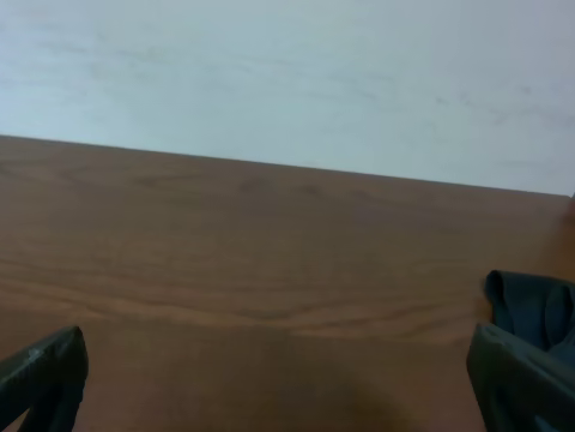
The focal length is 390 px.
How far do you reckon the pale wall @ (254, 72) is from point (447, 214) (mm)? 338 mm.
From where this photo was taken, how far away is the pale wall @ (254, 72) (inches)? 21.8 in.
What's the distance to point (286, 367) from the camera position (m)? 0.293 m.
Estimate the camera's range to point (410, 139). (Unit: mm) 611 mm.
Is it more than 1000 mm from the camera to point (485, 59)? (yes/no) No.
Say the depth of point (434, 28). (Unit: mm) 535 mm.
